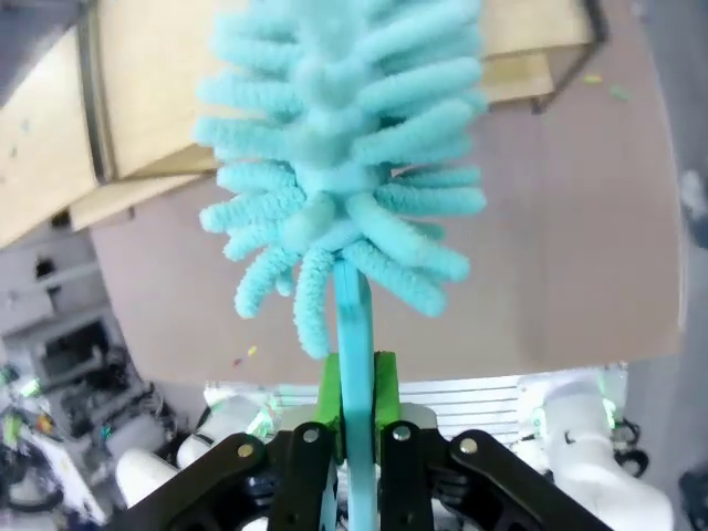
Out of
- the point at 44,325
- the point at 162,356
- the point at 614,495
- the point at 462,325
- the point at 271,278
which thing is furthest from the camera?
the point at 44,325

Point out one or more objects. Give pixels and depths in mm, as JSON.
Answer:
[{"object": "teal duster", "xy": [342, 145], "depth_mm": 94}]

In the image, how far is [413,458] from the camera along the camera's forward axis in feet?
0.301

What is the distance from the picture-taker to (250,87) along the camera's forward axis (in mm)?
97

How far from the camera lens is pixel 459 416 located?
32.17 inches

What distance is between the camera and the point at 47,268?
232.1cm

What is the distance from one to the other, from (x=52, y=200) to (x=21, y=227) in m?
0.120

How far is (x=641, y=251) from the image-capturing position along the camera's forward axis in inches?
19.19

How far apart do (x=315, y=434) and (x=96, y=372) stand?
247.9 centimetres

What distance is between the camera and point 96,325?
1.977 meters

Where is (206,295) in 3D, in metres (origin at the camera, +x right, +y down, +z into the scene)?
(-0.297, 0.046, 0.769)

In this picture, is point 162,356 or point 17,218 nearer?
point 17,218

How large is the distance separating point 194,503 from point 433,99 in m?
0.115

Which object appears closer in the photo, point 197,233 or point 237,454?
point 237,454

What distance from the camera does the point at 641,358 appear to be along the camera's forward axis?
1.716 feet

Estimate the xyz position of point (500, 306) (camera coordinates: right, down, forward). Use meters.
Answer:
(0.224, 0.052, 0.585)

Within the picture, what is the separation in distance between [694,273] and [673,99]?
62.3 cm

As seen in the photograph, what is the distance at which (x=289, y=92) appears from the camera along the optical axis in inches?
3.73
